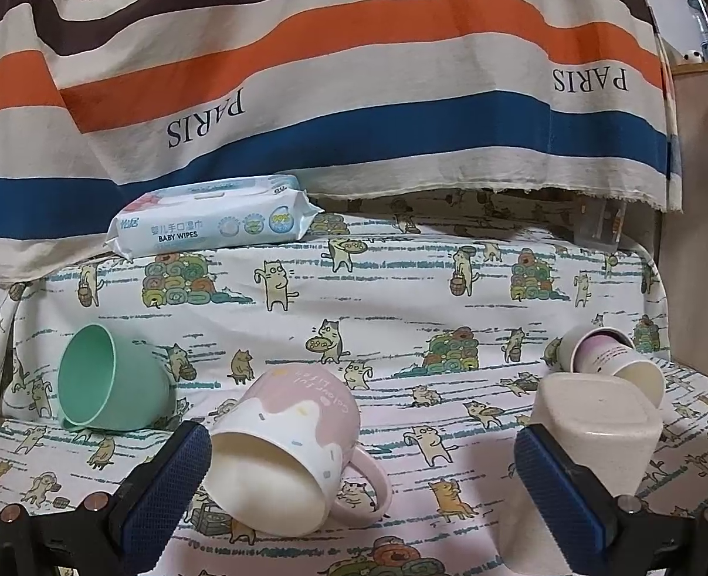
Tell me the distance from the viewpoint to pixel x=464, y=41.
~13.0 in
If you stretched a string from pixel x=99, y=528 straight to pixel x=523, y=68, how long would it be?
~18.8 in
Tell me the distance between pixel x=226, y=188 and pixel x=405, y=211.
~10.6 in
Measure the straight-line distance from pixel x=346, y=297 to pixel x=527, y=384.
~9.0 in
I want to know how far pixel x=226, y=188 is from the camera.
~13.8 in
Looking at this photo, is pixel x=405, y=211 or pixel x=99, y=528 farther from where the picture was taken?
pixel x=405, y=211
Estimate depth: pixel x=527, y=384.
~14.6 in
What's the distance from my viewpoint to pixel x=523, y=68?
~12.8 in
